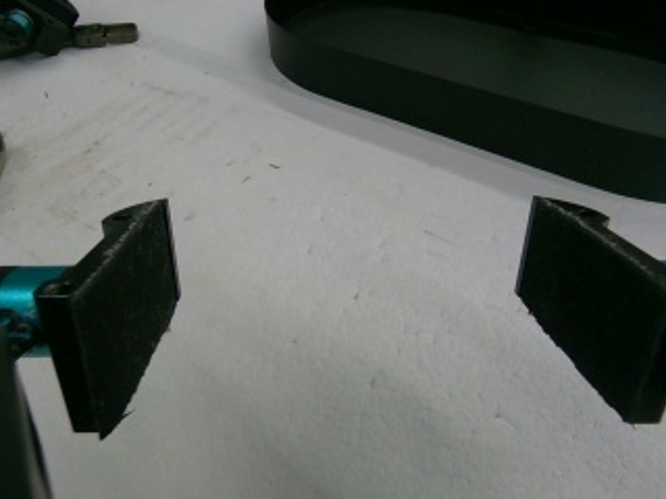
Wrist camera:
From the camera's point of view, how much farther is the spot at (227, 352) than the spot at (244, 460)? Measure in centimeters. -> 2.2 cm.
what depth is the spot at (194, 194) at
Measure in centimeters. -> 19.7 cm.
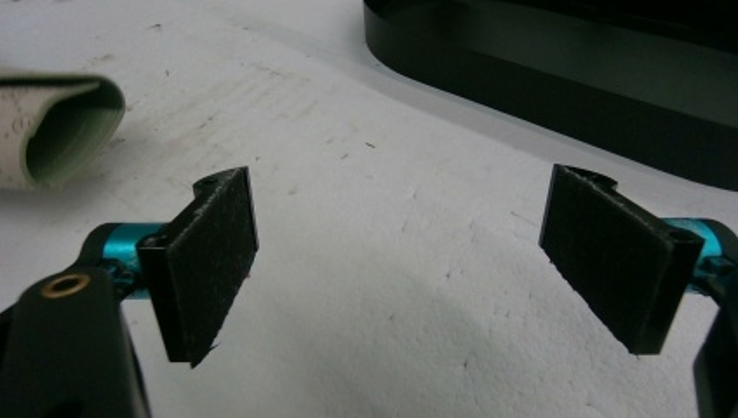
From the camera's point of view, how much farther is the spot at (39, 87) than the spot at (209, 206)? Measure in centimeters. -> 8.0 cm.
what depth is the spot at (465, 89) at
Measure in centimeters. -> 21.3 cm.
